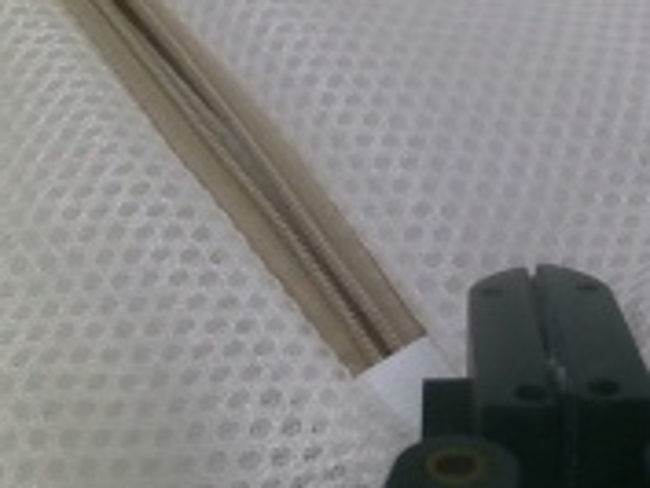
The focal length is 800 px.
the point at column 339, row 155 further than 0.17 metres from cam no
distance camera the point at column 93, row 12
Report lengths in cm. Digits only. 17.9
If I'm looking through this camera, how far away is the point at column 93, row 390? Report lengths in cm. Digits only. 10.4
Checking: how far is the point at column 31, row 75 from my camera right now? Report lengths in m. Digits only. 0.159
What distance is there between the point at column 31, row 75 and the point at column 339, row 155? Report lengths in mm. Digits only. 67
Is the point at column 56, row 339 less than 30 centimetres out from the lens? yes
